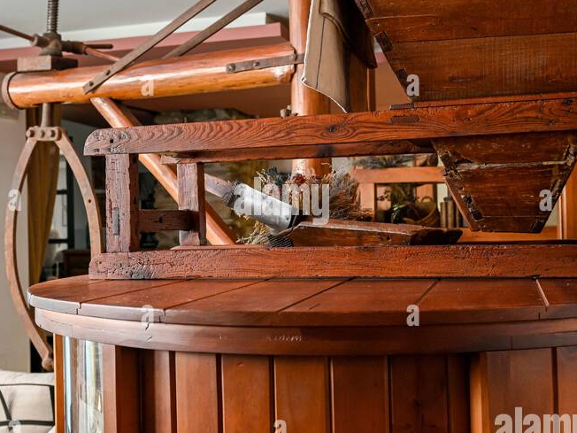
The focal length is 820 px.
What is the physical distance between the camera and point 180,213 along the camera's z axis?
2.24 meters

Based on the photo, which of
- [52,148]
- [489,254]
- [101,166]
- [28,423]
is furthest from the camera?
[101,166]

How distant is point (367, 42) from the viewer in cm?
235

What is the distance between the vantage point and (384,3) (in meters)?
1.76

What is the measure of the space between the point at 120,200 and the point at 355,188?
806 mm

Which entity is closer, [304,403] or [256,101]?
[304,403]

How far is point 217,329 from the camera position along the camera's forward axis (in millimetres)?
1423

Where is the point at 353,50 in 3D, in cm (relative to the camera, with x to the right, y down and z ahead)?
(17, -45, 223)

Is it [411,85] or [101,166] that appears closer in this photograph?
[411,85]

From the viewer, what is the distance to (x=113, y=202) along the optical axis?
2135 millimetres

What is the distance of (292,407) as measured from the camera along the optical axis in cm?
142

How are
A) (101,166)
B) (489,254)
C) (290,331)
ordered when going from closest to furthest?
(290,331)
(489,254)
(101,166)

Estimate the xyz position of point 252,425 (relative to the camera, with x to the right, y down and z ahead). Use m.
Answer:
(-0.06, 0.37, 1.44)

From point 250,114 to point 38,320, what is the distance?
8050 millimetres

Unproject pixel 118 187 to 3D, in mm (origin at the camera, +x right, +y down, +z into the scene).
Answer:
(-441, -75, 2121)

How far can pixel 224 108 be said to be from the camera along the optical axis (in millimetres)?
9162

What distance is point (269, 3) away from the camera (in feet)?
18.7

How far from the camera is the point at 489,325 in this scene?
4.45 ft

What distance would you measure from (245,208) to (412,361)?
1116 mm

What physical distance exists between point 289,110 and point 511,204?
1.48 m

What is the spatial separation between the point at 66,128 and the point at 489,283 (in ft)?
27.9

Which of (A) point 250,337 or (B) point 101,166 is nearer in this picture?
(A) point 250,337

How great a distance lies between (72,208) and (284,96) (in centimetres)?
282
